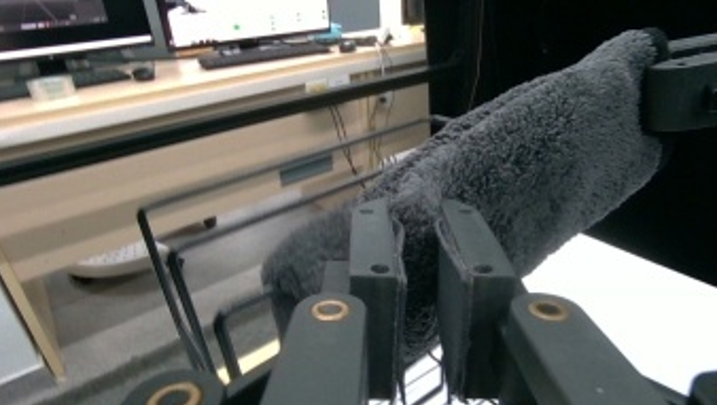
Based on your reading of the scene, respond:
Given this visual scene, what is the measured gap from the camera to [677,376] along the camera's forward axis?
42.2 centimetres

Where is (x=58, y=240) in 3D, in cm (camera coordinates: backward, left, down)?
(-123.4, 80.2, 10.2)

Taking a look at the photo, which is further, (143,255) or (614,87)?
(143,255)

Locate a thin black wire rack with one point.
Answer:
(181, 276)

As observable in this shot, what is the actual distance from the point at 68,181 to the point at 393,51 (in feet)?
3.561

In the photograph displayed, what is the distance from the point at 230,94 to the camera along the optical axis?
1331mm

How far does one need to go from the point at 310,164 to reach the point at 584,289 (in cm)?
118.3

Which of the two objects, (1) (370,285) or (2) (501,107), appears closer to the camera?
(1) (370,285)

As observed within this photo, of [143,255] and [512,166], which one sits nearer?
[512,166]

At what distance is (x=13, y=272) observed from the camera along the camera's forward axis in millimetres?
1187

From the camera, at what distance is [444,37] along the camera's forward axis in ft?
4.633

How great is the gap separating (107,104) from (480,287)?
4.320ft

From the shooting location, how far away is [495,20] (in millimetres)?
1392

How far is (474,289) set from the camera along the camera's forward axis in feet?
0.212

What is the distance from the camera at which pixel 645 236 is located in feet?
4.353

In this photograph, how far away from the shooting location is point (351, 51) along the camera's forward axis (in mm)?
1604

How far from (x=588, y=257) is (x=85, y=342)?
4.872 feet

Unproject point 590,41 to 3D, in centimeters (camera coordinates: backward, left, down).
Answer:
(-129.3, -65.7, -45.6)

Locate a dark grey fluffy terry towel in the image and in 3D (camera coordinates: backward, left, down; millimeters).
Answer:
[531, 160], at (-147, -56, -14)
